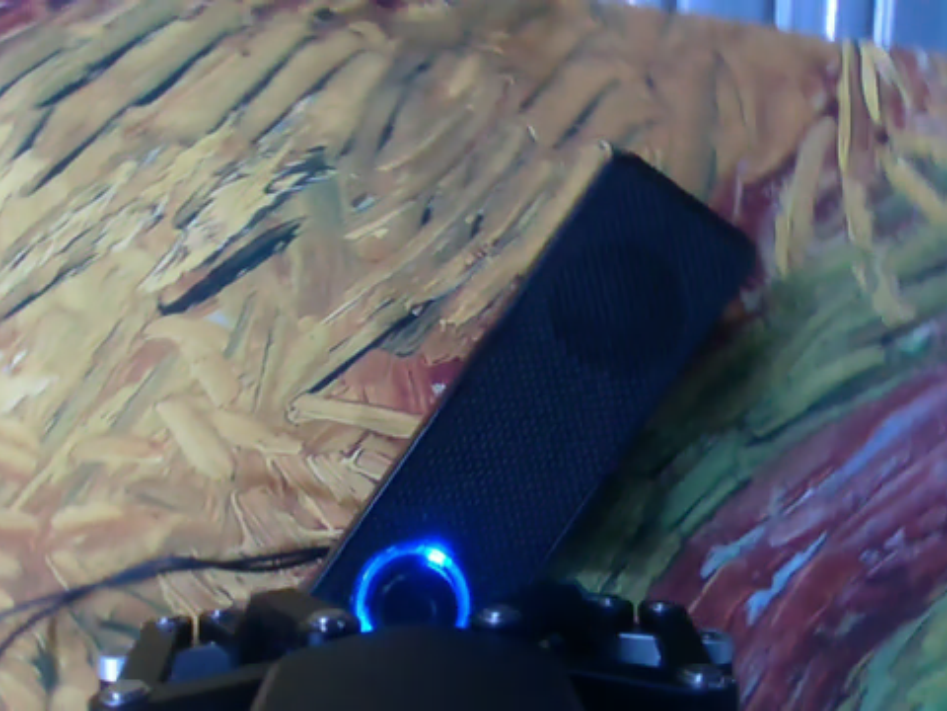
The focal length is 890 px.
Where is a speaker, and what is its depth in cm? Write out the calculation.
Position in the image: (636, 277)
Endpoints: (465, 368), (612, 471)
Size in the image = √((612 - 465)² + (471 - 368)²) = 179 px
True size ≈ 5.7 cm
Distance from the camera = focal length × true size / size in the image = 890 × 5.7 / 179 = 28.3 cm
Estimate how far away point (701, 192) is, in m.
0.345
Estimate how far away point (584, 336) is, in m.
0.284
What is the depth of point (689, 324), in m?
0.286
